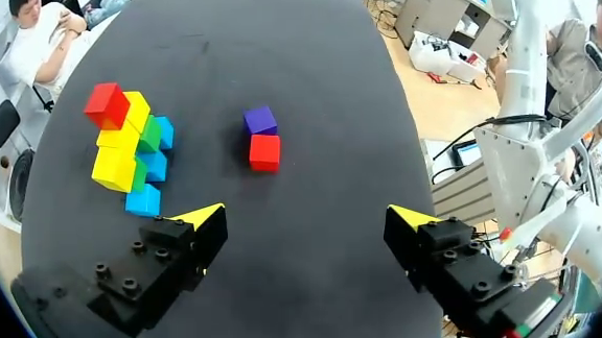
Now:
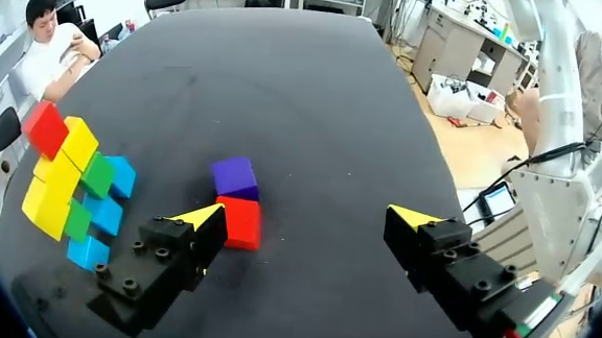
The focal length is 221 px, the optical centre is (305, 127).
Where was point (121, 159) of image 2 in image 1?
[164, 118]
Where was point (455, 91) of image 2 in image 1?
[436, 49]
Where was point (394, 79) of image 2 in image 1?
[373, 44]
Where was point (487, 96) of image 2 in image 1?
[468, 57]
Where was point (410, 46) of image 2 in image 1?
[394, 1]
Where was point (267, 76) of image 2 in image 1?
[268, 42]
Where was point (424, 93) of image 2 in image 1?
[406, 48]
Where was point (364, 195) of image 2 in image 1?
[347, 133]
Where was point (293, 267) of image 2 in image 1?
[302, 182]
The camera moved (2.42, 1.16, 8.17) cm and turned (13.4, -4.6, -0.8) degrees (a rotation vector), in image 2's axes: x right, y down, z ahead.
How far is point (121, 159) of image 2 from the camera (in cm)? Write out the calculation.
Match in image 1: (164, 118)
Lens distortion: too large to triangulate
Estimated depth ≈ 15.3 cm
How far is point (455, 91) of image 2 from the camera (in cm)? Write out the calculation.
Match in image 1: (436, 49)
Lens distortion: too large to triangulate
Estimated depth ≈ 149.5 cm
